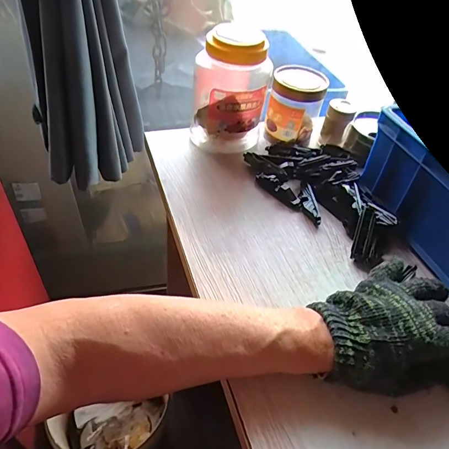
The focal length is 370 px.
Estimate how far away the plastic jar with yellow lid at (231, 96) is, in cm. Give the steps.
Opposite edges: (235, 21), (226, 154)
Physical size ≈ 20.9 cm
Apparent size = √((235 - 226)² + (154 - 21)²) = 133 px
Depth = focal length × physical size / apparent size = 370 × 20.9 / 133 = 58.1 cm
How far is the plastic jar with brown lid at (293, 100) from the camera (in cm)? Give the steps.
Opposite edges: (304, 66), (289, 142)
Physical size ≈ 12.6 cm
Apparent size = √((304 - 289)² + (142 - 66)²) = 77 px
Depth = focal length × physical size / apparent size = 370 × 12.6 / 77 = 60.5 cm
